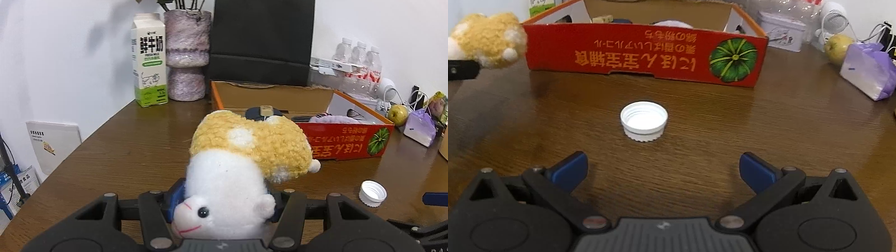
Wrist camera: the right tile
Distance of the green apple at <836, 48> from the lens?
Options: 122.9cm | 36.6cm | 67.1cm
36.6cm
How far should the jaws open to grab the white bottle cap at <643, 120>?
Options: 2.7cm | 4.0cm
4.0cm
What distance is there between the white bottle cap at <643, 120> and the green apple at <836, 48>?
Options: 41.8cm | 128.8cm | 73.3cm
41.8cm
